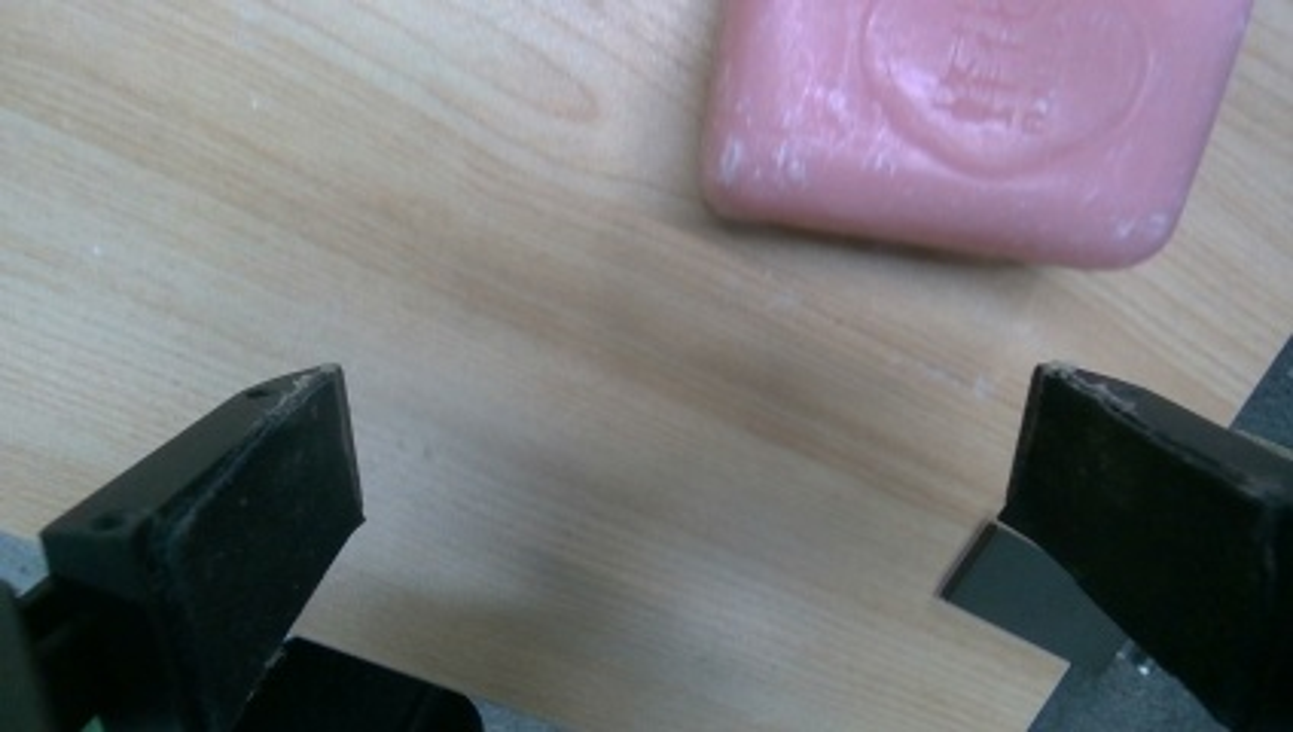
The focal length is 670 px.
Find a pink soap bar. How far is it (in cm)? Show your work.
Position in the image: (980, 114)
Edge pixels: (702, 135), (1206, 135)
Span in the image = 1206 - 702 = 504 px
Real span ≈ 7.4 cm
Depth = focal length · real span / span in the image = 670 · 7.4 / 504 = 9.8 cm
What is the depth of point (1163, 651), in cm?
7.0
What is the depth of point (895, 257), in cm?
13.0
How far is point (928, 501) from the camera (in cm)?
14.2
